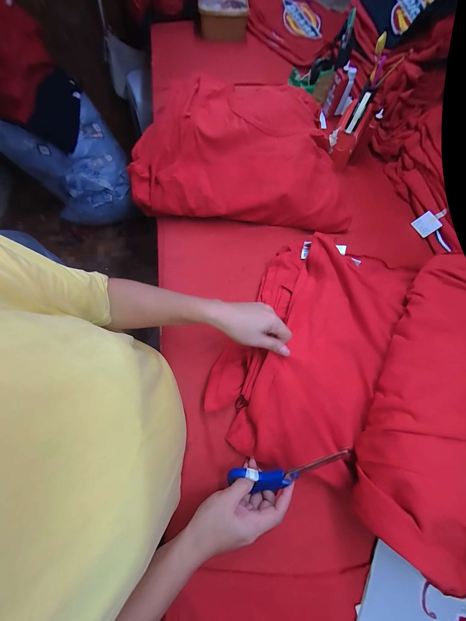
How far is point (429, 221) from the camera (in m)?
0.501
